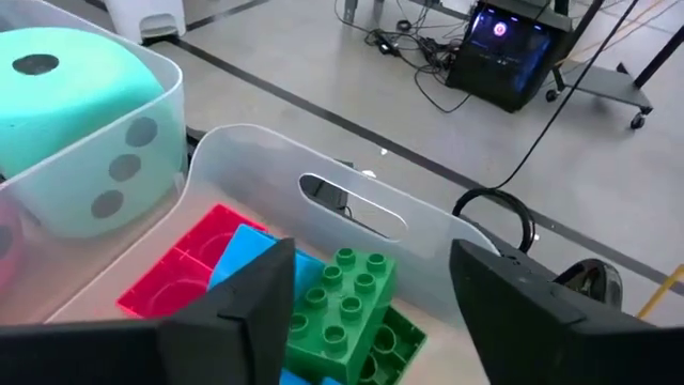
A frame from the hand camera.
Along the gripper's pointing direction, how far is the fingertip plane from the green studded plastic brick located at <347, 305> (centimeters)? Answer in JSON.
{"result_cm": 2.0}
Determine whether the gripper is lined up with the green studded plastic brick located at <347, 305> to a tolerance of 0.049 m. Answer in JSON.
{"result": true}
